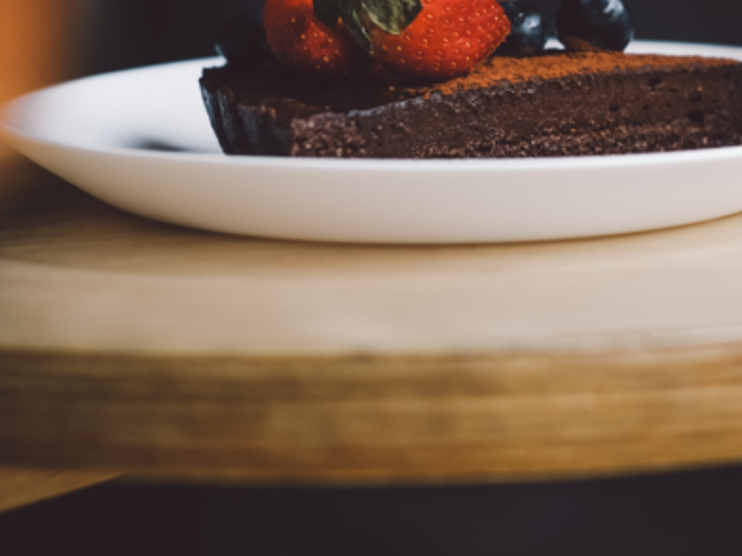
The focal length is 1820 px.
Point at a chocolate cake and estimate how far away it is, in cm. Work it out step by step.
Location: (490, 109)
Endpoints: (209, 116), (741, 101)
Size in pixels = sqrt((741 - 209)^2 + (116 - 101)^2) = 532 px
True size: about 10.8 cm
Depth = focal length * true size / size in pixels = 1820 * 10.8 / 532 = 36.9 cm
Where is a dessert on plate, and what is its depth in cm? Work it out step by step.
Location: (452, 71)
Endpoints: (221, 52), (741, 93)
Size in pixels = sqrt((741 - 221)^2 + (93 - 52)^2) = 522 px
True size: about 10.4 cm
Depth = focal length * true size / size in pixels = 1820 * 10.4 / 522 = 36.3 cm
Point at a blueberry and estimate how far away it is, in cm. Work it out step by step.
Location: (594, 21)
Endpoints: (556, 14), (632, 29)
Size in pixels = sqrt((632 - 556)^2 + (29 - 14)^2) = 77 px
True size: about 1.7 cm
Depth = focal length * true size / size in pixels = 1820 * 1.7 / 77 = 40.2 cm
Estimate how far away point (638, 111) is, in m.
0.388
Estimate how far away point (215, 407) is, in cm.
25.8
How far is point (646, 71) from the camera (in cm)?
38.6
